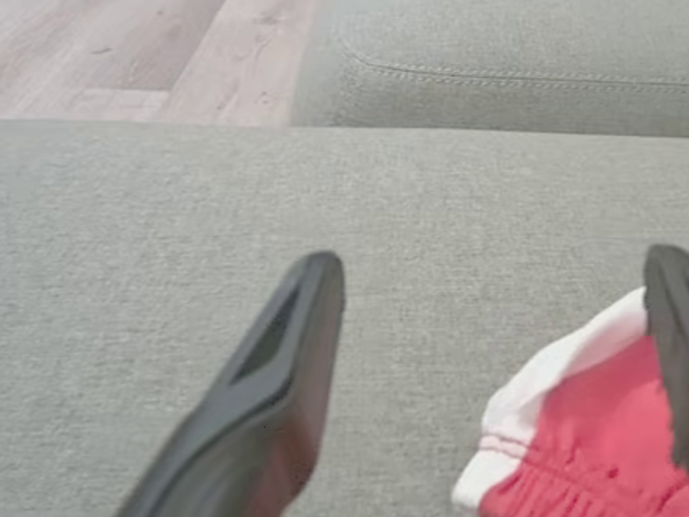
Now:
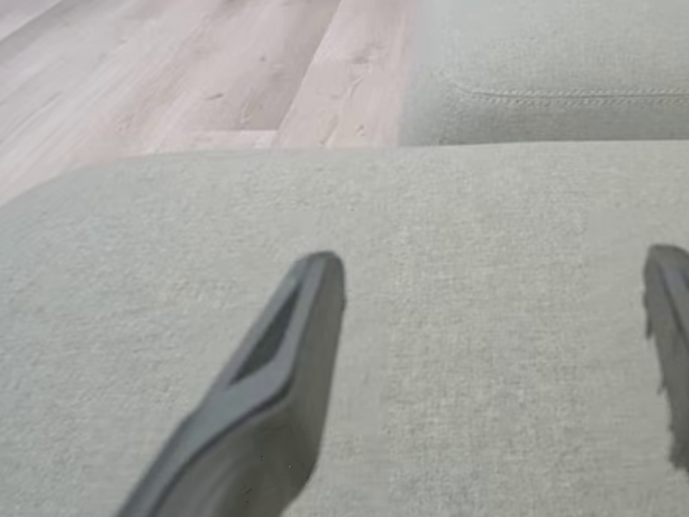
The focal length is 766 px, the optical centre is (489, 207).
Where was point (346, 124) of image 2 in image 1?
[247, 89]
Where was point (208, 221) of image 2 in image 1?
[3, 216]
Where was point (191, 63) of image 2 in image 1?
[79, 12]
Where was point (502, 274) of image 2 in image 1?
[375, 307]
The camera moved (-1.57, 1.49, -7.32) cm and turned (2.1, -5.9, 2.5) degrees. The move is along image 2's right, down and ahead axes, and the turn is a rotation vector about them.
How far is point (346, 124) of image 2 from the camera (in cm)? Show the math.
In image 1: (247, 89)
Lens distortion: small
With the camera's turn undone = (247, 89) rotated by (-2.1, 5.9, -2.5) degrees = (328, 129)
Shift in x = 328 - 346 = -18 px
Pixels from centre = 328 - 489 = -161 px
Depth = (focal length * move right - pixels from centre * move ahead) / shift = (766 * (-1.57) - (-161) * (-7.32)) / (-18) = (-1202.62 - 1178.52) / (-18) = -2381.14 / (-18) = 132.3 cm
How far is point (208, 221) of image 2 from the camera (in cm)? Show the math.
In image 1: (3, 216)
Lens distortion: too large to triangulate
Depth ≈ 38.2 cm
